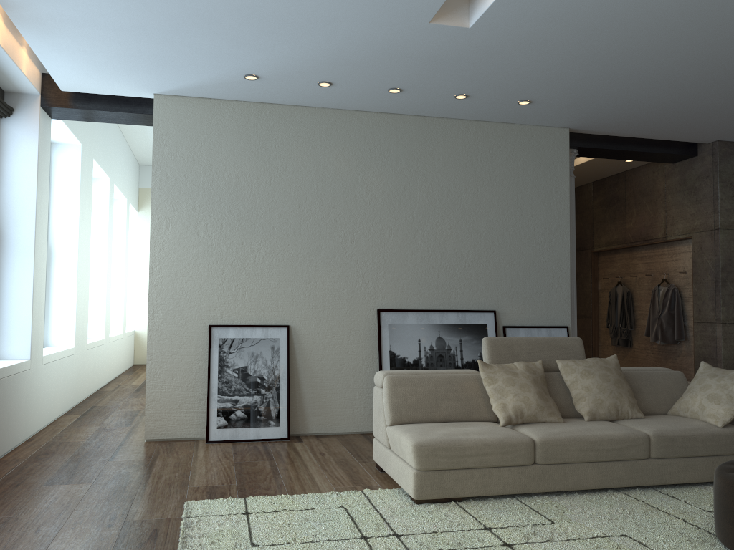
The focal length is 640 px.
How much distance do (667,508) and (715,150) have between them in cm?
473

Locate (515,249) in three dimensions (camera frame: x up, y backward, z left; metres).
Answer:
(0.25, -6.26, -1.46)

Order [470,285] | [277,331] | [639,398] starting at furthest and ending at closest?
[470,285] → [277,331] → [639,398]

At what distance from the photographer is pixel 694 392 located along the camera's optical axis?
449 cm

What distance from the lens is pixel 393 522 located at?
3.34 m

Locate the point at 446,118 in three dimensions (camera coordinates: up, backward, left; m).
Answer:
(1.52, -6.16, -0.77)

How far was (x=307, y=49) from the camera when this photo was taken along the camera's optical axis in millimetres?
4566

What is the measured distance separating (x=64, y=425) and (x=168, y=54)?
12.0 feet

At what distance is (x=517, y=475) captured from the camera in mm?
3781

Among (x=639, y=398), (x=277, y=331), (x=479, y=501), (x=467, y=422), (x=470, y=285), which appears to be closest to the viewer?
(x=479, y=501)

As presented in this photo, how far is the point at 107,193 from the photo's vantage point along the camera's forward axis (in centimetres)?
924

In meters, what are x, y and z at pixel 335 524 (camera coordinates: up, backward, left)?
(-1.29, -3.29, 0.16)

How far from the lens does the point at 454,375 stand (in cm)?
442

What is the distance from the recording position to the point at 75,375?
23.8 ft

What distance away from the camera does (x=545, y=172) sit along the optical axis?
638 cm

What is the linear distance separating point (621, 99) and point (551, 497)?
11.7ft

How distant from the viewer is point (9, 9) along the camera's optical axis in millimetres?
3990

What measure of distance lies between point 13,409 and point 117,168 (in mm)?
5661

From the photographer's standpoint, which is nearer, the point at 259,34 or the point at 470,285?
the point at 259,34

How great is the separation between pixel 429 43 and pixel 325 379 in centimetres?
300

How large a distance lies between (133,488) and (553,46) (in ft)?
13.4

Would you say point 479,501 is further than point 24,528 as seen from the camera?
Yes

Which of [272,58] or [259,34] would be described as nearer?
[259,34]
